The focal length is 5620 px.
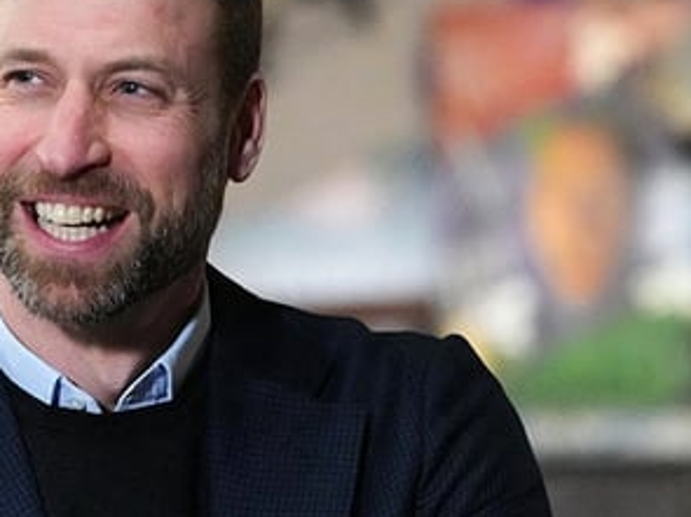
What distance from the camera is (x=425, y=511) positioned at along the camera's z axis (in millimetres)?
3564

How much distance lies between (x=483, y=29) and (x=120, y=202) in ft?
26.1

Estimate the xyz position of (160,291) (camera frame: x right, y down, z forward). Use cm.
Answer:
(-11, 2, 345)

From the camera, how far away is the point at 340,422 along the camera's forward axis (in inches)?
141

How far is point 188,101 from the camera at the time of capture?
339 centimetres

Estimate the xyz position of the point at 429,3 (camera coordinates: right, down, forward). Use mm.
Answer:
(170, -514, 11326)

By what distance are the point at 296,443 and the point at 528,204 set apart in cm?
768

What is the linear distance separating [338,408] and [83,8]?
1.30ft

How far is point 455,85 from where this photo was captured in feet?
37.0

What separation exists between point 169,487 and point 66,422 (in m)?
0.08

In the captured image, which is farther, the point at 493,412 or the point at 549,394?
the point at 549,394

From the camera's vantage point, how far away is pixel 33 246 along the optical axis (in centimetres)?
336

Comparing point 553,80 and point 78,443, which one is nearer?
point 78,443

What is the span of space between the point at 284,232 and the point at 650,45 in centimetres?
84

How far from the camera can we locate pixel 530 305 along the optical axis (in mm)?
11181

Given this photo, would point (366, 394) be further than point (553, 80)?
No

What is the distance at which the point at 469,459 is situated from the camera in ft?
11.8

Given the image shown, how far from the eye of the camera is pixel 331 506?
3.50m

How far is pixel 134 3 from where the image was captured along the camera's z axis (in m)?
3.34

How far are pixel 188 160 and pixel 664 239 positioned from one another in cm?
779

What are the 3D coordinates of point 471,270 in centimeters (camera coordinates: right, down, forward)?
(25, 2, 1125)
